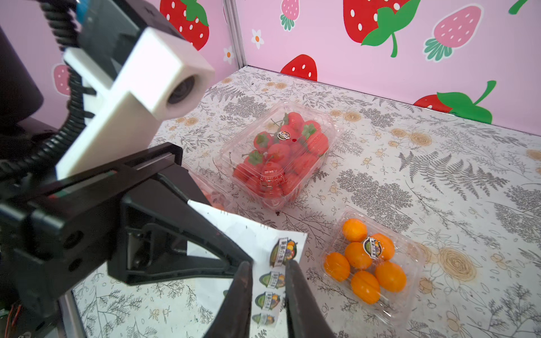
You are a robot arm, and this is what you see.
Suppose a toy car drives from the orange box at 369,263 straight to the photo's left side. Does it have to cross the middle of the photo?
=> Yes
For the slowest grab of the orange box at 369,263, should the gripper parked at the right or left edge of the picture be used?
=> Left
